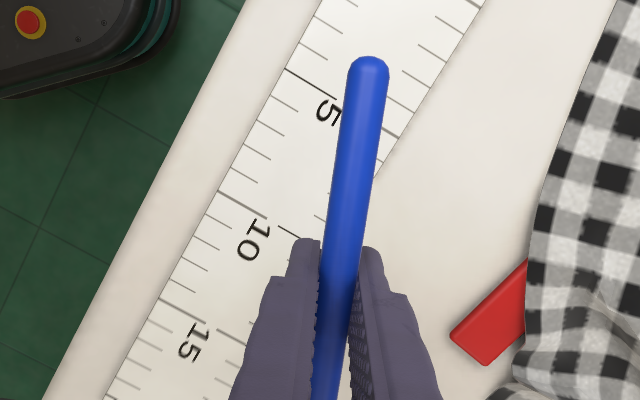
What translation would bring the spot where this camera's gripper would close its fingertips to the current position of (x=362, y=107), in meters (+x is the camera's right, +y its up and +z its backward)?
(0.008, 0.059, 0.051)

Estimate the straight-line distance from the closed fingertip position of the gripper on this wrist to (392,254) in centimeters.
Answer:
11.1

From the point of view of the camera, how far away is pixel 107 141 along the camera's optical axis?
1.04 metres

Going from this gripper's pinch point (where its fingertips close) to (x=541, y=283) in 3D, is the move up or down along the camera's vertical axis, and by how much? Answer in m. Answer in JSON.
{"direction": "down", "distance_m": 0.023}

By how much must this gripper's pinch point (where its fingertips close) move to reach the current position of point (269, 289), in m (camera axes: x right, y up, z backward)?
(-0.021, 0.002, 0.058)

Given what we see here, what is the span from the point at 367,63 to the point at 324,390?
115 millimetres

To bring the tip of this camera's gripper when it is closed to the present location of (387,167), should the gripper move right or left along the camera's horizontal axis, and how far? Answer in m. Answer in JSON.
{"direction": "right", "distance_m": 0.036}

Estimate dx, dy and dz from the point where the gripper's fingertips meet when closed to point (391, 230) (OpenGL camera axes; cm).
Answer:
(4.0, 1.0, -9.9)

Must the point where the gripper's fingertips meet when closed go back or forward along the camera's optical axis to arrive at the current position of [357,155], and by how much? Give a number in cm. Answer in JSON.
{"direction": "back", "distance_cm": 4.8}

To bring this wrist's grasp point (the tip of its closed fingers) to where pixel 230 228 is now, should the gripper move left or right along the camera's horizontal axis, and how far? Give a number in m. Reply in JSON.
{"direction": "left", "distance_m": 0.062}

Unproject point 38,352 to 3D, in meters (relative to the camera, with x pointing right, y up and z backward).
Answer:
(-0.686, -0.372, -1.173)

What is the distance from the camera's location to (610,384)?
0.33 meters

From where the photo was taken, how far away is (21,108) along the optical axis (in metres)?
1.03

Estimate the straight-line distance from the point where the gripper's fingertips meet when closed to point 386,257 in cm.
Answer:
11.0

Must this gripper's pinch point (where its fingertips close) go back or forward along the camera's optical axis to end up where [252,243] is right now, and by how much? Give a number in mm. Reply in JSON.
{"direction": "forward", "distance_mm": 100}

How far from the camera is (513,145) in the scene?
11.45 inches

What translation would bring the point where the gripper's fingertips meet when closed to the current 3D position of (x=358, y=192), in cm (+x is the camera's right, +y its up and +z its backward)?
(0.7, 3.2, 4.5)

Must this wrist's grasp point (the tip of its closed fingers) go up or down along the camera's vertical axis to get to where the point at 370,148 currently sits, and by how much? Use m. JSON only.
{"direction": "up", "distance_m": 0.046}
